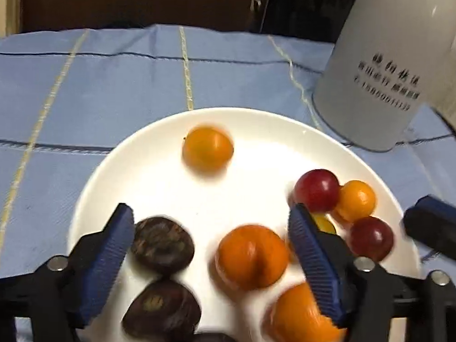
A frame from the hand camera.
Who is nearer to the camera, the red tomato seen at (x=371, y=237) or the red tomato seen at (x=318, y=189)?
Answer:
The red tomato seen at (x=371, y=237).
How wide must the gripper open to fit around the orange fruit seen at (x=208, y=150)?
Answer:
3.9 centimetres.
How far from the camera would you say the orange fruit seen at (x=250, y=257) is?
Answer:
14.7 centimetres.
